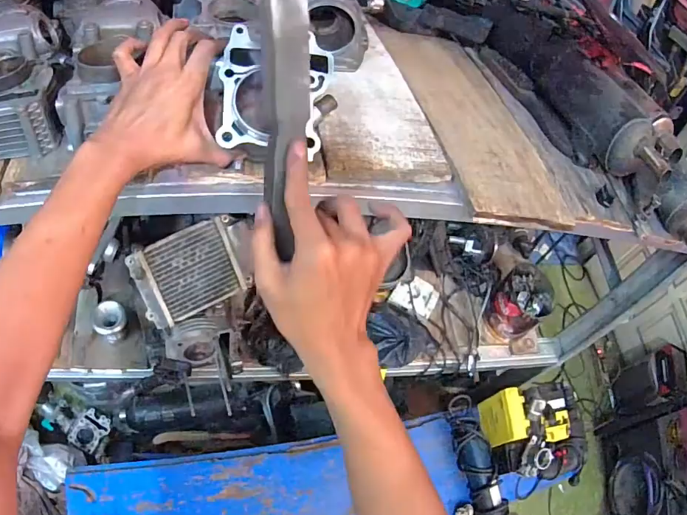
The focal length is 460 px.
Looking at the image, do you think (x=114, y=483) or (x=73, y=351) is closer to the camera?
(x=114, y=483)

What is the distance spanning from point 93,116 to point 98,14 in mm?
201

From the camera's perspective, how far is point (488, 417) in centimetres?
99.7

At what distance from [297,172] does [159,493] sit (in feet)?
2.42

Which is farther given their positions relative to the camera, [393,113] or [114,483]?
[114,483]

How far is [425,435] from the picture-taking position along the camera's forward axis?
97.2 cm

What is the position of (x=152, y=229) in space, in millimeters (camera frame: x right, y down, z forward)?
(-426, -70, 965)

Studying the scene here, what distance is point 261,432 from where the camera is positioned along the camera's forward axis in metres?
1.20

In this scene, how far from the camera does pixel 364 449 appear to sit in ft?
1.07

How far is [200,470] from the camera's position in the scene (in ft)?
2.62

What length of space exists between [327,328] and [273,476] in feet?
2.15

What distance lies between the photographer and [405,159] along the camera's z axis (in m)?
0.51

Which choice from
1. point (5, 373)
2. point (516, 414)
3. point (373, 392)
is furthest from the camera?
point (516, 414)

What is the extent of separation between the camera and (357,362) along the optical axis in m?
0.33

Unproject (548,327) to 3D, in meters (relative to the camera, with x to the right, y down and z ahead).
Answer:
(0.923, 0.254, 1.847)

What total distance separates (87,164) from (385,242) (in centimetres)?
24.3

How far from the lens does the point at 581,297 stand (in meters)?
1.97

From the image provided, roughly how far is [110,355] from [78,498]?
316 millimetres

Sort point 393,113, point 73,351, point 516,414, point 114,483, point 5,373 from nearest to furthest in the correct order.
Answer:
point 5,373, point 393,113, point 114,483, point 73,351, point 516,414

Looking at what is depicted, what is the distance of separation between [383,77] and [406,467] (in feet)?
1.63

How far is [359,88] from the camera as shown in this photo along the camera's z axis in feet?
1.90

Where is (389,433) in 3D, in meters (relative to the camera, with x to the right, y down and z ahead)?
(0.040, 0.130, 0.328)
